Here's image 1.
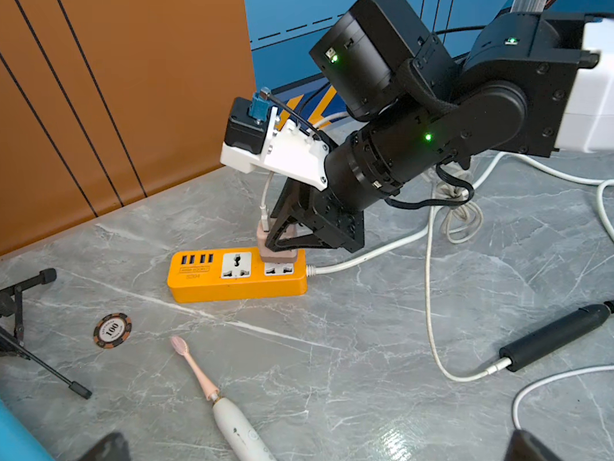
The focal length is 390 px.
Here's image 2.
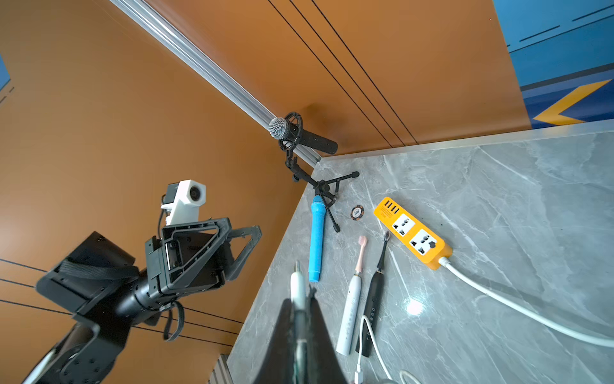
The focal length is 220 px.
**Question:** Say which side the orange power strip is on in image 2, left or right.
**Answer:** right

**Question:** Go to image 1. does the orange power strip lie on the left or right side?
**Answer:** left

